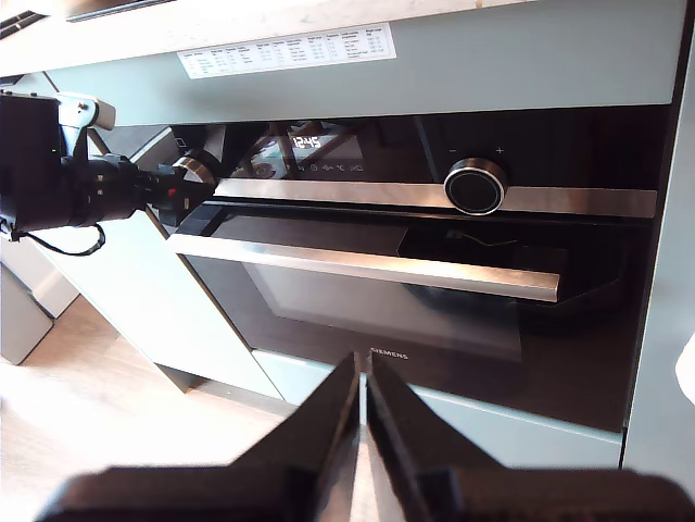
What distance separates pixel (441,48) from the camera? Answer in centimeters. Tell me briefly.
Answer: 29.5 centimeters.
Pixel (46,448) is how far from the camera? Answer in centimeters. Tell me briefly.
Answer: 138.2 centimeters or so.
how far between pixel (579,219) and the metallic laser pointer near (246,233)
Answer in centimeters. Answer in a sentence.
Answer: I don't see any metallic laser pointer in this image.
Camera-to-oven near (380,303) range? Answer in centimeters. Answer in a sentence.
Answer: The camera is 54.7 centimeters from the oven near (380,303).
